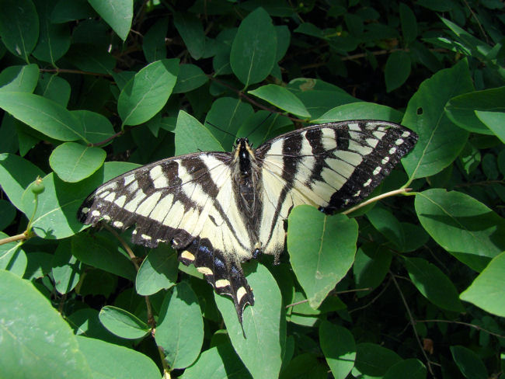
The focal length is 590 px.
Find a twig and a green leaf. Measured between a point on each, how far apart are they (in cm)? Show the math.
Twig: at (137, 268), depth ≈ 14.5 cm
Green leaf: at (436, 123), depth ≈ 13.7 cm
Gap in the image plane ≈ 7.9 cm
Depth gap = 14.5 − 13.7 = 0.8 cm
Straight-line distance = √(gap in the image plane² + depth gap²) = √(7.9² + 0.8²) = 7.9 cm
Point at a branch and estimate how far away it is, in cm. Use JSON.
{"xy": [412, 324], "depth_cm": 17.7}
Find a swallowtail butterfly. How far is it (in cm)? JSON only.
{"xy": [248, 195], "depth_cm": 15.3}
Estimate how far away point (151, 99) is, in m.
0.148
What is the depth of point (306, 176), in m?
0.150
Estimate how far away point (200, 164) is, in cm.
14.8
